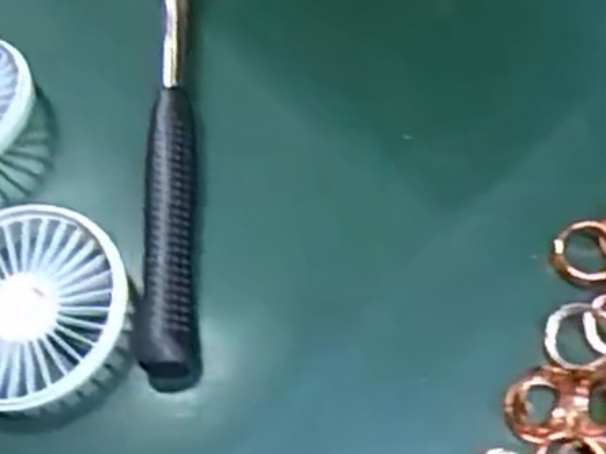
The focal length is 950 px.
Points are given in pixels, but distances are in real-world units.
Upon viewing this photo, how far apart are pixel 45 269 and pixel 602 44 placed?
0.278m

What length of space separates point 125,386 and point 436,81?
202mm

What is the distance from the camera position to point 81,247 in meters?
0.400

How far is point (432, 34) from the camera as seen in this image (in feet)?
1.530

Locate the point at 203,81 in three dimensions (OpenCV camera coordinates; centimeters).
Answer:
(-4.9, -7.2, 48.6)

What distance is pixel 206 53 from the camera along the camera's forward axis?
488 millimetres

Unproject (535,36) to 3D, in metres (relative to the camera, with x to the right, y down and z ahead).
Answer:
(0.112, -0.091, 0.459)

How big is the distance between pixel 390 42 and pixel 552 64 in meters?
0.078

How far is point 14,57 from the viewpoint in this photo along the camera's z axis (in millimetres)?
450

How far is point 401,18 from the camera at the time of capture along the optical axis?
1.548 feet

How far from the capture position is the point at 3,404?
1.222ft

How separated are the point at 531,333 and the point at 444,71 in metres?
0.141

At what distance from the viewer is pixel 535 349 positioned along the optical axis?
386mm

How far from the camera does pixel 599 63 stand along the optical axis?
0.452 m

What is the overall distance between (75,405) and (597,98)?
273 mm

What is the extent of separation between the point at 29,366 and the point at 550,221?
0.229m

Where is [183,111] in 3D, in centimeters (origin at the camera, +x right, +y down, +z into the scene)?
(-5.3, -5.1, 43.2)

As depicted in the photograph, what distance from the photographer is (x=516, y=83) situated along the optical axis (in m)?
0.449
